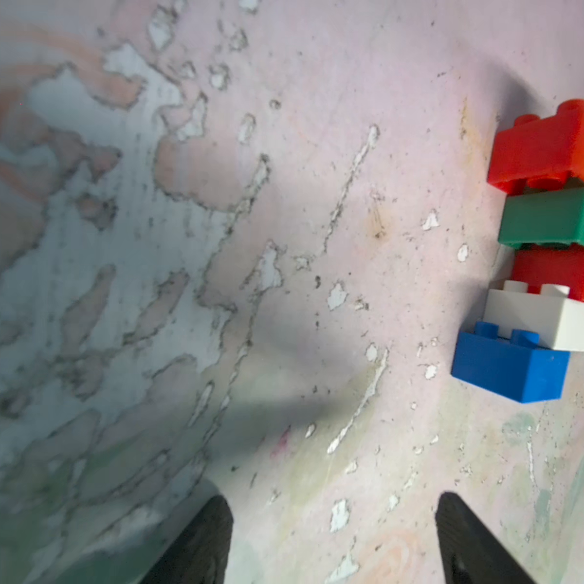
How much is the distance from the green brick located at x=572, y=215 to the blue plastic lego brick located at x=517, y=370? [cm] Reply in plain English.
The distance from the green brick located at x=572, y=215 to the blue plastic lego brick located at x=517, y=370 is 6 centimetres.
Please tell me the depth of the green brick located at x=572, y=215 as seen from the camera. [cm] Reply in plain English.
The green brick located at x=572, y=215 appears at a camera distance of 12 centimetres.
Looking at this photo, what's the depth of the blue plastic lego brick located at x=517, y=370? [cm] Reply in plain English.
In camera coordinates, the blue plastic lego brick located at x=517, y=370 has a depth of 13 centimetres.
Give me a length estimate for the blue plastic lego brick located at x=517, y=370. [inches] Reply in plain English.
The longest side of the blue plastic lego brick located at x=517, y=370 is approximately 2 inches.
